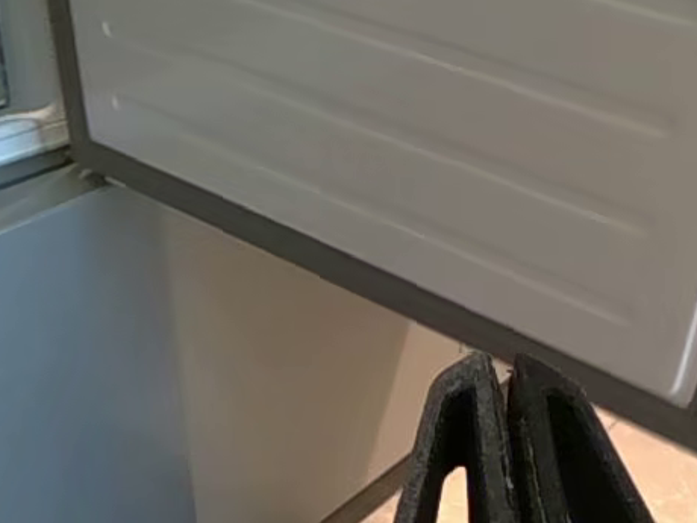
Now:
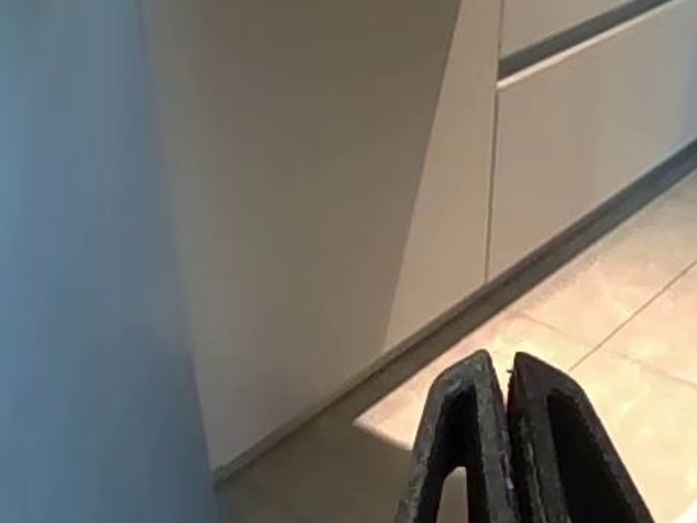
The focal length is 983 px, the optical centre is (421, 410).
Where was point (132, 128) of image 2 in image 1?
[157, 367]
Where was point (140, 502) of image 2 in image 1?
out of view
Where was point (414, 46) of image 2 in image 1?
hidden
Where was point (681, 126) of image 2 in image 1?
hidden
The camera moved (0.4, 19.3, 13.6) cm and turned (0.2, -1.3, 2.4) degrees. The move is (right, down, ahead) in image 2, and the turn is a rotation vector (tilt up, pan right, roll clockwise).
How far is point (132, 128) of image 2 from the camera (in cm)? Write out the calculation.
Match in image 1: (157, 367)
Lens distortion: small
Without the rotation = (157, 367) rotated by (-0.2, 1.3, -2.4) degrees = (179, 381)
Shift in y = 381 - 128 = 253 px
Pixels from centre = 381 - 410 = -29 px
Depth = (focal length * move down - pixels from centre * move ahead) / shift = (983 * 19.3 - (-29) * 13.6) / 253 = (18971.9 - (-394.4)) / 253 = 19366.3 / 253 = 76.5 cm
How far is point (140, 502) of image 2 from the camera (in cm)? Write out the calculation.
Match in image 1: out of view, so can't triangulate
Estimated depth: about 93.1 cm
